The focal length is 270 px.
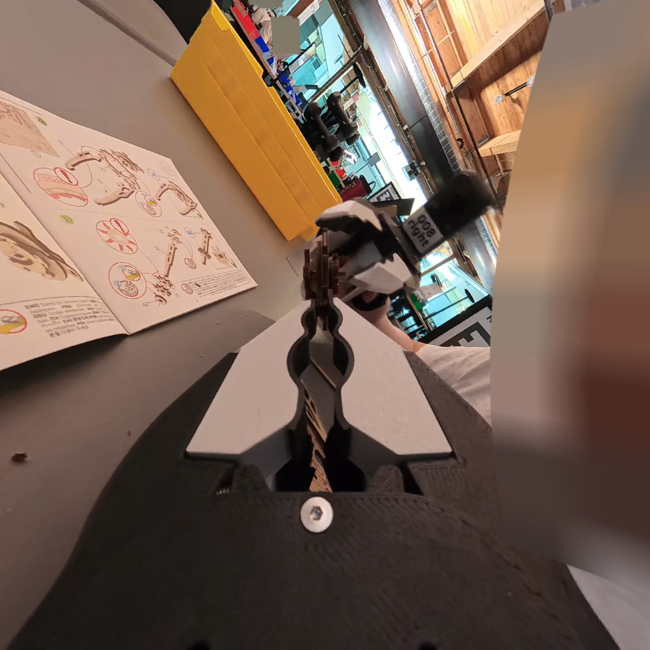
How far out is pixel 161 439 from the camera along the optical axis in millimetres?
68

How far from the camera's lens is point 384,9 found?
4327 mm

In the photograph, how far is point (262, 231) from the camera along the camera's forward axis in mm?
380

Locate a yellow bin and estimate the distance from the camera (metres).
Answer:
(253,133), 0.385 metres

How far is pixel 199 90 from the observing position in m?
0.372

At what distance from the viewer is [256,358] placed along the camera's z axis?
0.306 feet

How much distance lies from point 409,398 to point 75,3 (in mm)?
457

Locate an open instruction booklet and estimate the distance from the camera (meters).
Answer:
[116, 228], 0.162 meters

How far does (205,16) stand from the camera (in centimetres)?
33.4

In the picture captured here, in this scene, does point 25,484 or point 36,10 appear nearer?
point 25,484

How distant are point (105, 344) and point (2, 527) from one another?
0.069 m

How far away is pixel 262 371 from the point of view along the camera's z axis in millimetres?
87

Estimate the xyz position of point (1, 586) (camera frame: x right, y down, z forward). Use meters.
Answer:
(-0.086, 0.069, 0.072)

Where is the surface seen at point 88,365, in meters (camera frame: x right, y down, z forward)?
(-0.100, 0.017, 0.116)

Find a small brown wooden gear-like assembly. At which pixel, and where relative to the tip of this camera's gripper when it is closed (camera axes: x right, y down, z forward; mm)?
(321,271), offset (-1, -12, -18)

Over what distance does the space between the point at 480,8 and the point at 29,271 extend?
588.0cm

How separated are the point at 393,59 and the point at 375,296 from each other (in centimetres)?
668.1

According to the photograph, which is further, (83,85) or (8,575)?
(83,85)

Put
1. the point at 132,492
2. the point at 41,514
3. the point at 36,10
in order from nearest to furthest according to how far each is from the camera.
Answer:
the point at 132,492 < the point at 41,514 < the point at 36,10

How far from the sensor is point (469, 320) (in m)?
0.786
